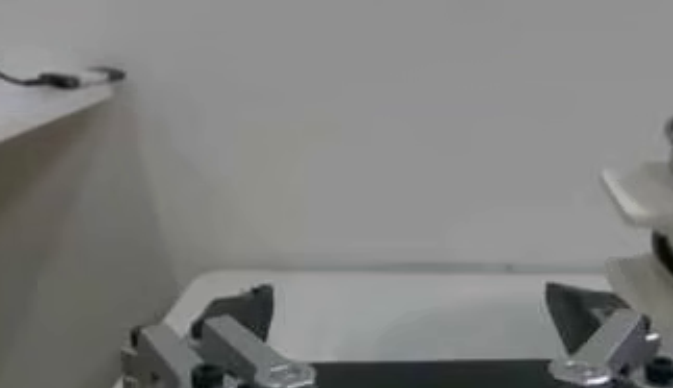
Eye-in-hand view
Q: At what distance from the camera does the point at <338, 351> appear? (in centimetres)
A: 62.0 centimetres
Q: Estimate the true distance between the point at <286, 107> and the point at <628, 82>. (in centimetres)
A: 36.0 centimetres
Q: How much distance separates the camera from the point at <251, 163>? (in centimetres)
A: 77.5 centimetres
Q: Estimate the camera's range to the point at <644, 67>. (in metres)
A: 0.678 metres
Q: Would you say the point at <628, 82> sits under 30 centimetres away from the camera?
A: no
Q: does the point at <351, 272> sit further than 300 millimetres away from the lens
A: yes
